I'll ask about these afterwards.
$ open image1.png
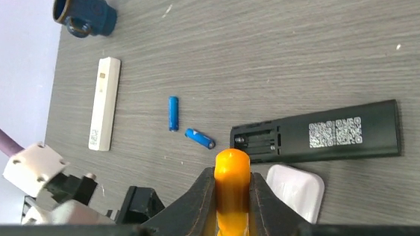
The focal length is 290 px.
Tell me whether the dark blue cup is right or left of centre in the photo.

left

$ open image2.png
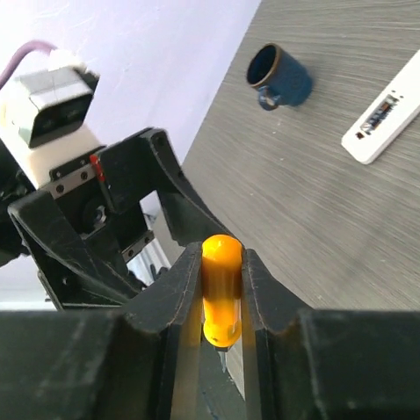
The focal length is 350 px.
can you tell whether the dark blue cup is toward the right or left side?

right

